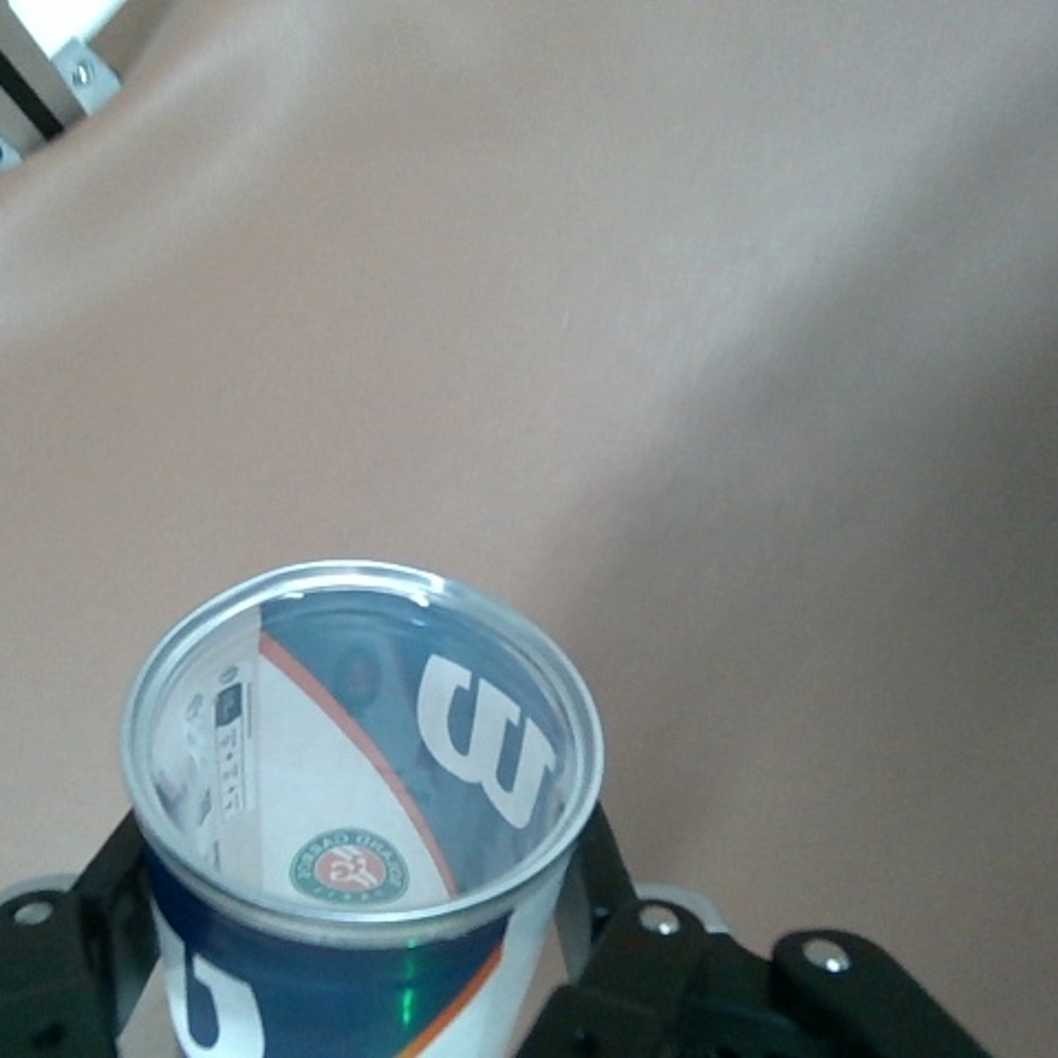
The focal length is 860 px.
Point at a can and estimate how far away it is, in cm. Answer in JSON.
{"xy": [364, 750], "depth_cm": 17.9}
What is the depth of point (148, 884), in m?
0.133
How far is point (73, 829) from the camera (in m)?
0.370
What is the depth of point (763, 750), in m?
0.352
